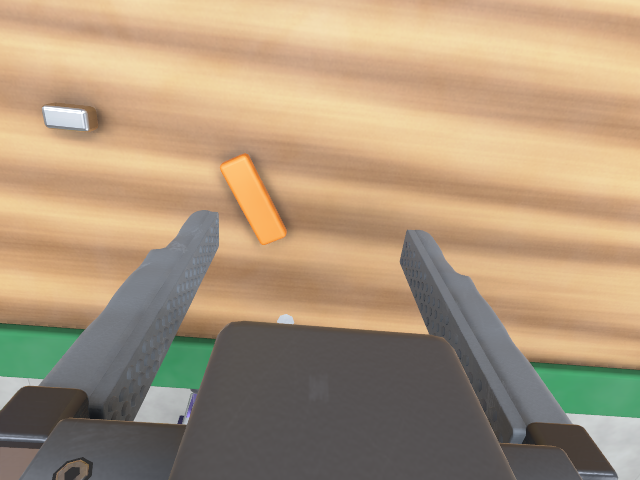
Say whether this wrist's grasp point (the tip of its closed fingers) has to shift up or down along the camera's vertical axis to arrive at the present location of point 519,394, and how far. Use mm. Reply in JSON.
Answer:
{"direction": "down", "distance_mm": 36}

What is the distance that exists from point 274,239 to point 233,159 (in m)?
0.060

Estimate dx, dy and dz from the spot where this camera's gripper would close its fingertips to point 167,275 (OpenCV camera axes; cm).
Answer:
(-4.2, 1.2, -5.5)

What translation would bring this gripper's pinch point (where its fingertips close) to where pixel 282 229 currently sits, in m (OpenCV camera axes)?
(-0.022, -0.006, 0.091)

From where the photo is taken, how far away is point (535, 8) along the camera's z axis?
212mm

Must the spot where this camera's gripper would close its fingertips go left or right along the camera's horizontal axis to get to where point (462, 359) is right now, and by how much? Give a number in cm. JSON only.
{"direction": "right", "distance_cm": 4.1}

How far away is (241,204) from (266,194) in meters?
0.018

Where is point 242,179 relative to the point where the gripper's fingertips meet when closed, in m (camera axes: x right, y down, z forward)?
(-0.046, -0.037, 0.074)

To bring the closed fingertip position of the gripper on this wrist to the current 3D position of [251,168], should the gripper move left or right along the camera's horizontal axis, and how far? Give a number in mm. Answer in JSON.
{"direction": "left", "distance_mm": 40}

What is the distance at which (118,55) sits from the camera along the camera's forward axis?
220mm

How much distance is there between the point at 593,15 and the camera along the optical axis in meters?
0.214

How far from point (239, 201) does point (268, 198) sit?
19 mm

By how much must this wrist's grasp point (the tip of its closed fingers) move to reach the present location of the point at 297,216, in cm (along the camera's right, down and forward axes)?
(-1.2, -1.5, 9.7)

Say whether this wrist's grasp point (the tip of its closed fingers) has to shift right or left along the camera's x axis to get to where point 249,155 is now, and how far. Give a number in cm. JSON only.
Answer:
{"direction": "left", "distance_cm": 4.2}

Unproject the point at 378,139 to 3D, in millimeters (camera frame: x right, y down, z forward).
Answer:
(37, -64, 243)

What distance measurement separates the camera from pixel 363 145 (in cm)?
24.4

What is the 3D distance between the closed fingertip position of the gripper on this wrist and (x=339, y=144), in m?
0.097

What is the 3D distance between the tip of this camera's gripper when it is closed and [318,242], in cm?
10.6

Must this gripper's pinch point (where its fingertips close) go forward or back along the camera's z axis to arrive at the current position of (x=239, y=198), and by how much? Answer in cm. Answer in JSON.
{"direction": "forward", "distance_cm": 8.0}

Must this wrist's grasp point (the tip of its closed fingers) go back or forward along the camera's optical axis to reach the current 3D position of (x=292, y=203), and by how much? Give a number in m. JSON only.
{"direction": "forward", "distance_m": 0.092}
